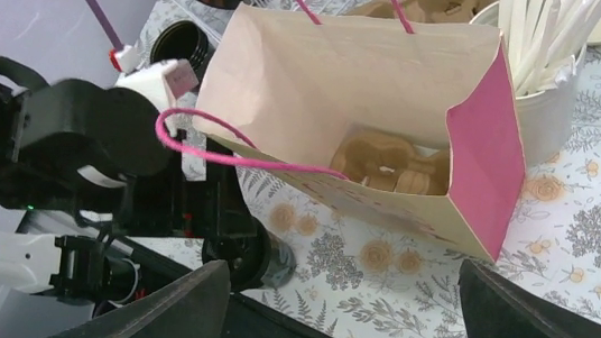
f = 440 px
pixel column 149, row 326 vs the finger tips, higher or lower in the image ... Lower.
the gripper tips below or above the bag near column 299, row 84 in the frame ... Below.
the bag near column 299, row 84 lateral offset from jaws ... Left by 4.5 centimeters.
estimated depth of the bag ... 42.5 centimeters.
